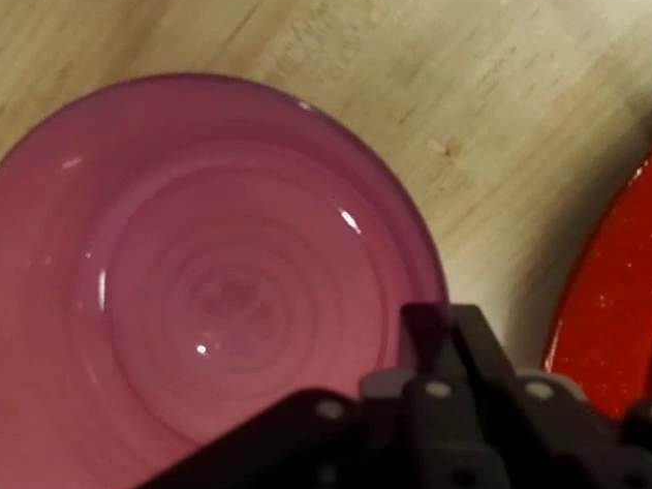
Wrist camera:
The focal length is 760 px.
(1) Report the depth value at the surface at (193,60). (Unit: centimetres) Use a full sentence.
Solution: Measured from the camera, the surface at (193,60) is 23.4 cm away.
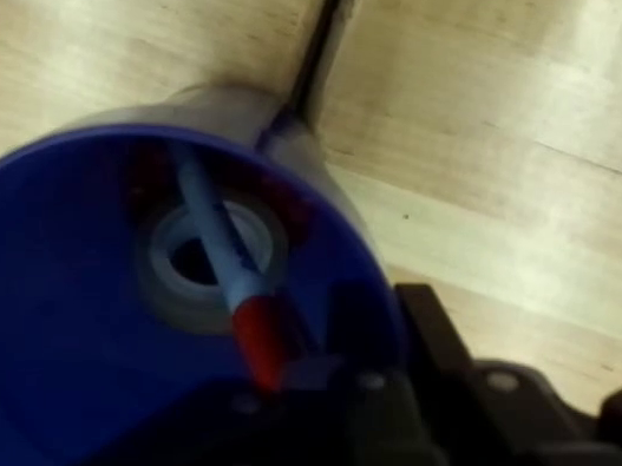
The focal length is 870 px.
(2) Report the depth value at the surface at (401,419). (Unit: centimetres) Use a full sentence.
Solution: Measured from the camera, the surface at (401,419) is 11.6 cm away.
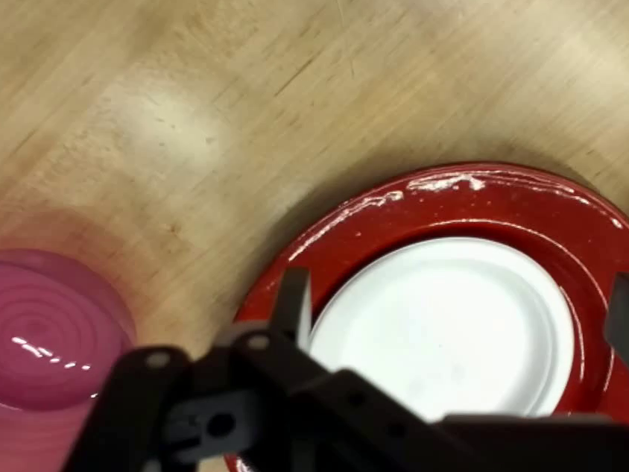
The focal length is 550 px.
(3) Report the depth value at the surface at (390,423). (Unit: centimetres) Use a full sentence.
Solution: Measured from the camera, the surface at (390,423) is 8.4 cm away.
